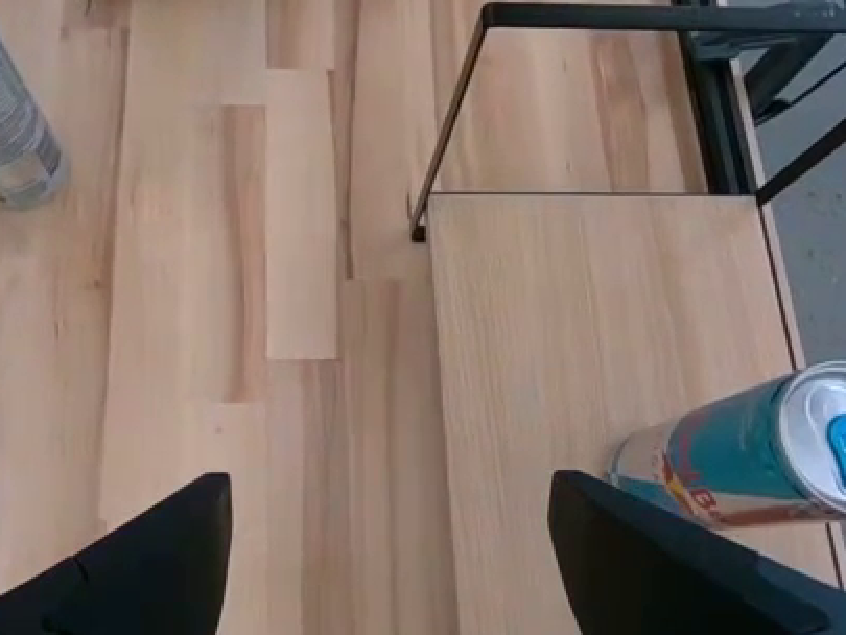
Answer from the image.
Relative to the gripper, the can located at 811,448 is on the right.
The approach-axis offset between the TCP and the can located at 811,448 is 10.4 cm.
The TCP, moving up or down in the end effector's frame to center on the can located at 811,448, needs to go 4.3 cm down.
